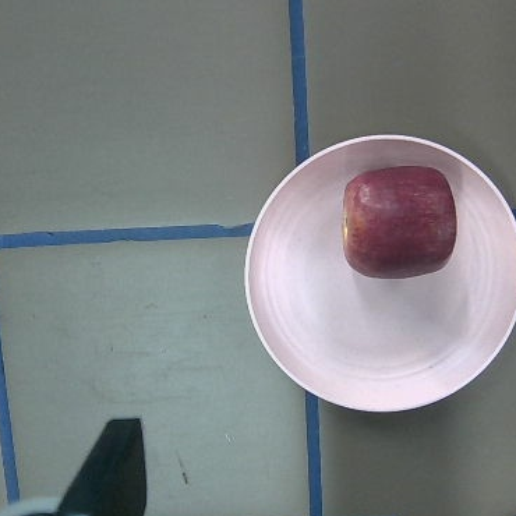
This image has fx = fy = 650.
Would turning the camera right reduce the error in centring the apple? Yes.
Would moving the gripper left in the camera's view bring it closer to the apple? No.
